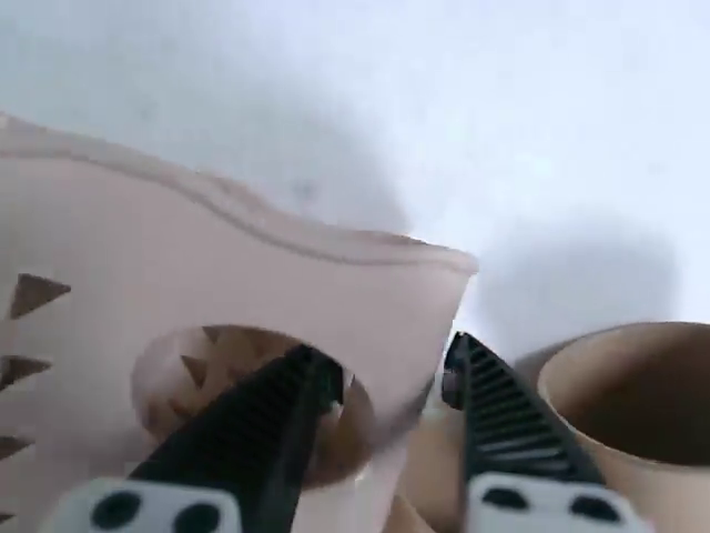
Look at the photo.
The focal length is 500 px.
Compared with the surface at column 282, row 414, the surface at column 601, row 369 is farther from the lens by three inches.
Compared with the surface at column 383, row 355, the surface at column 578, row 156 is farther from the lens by two inches.
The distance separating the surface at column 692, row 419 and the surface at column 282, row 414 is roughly six inches.
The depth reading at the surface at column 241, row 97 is six inches.
